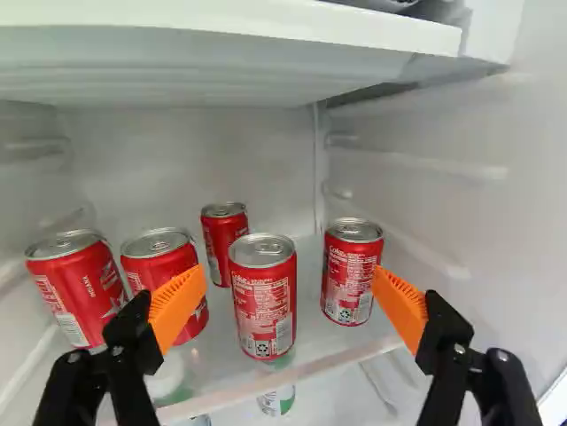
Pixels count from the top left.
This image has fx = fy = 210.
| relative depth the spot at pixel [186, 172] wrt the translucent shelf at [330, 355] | 13.8 centimeters |
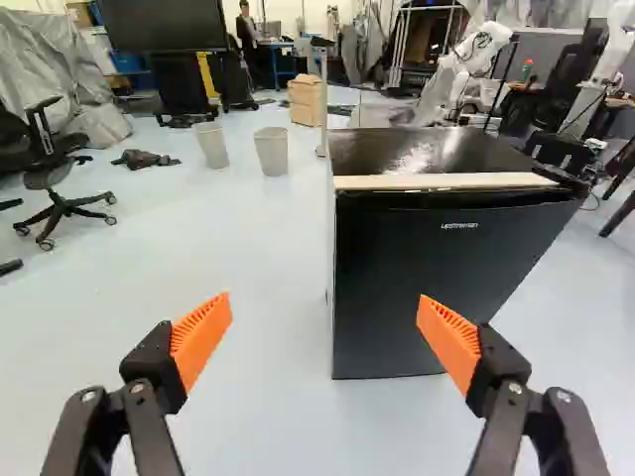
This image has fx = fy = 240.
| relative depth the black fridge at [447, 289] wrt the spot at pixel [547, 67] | -171.2 centimeters |
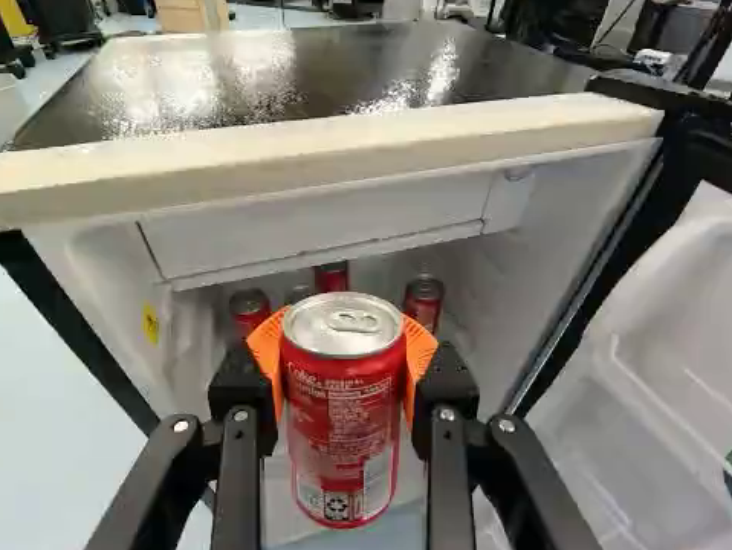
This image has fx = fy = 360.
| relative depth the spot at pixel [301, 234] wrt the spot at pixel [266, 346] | 18.6 centimeters |
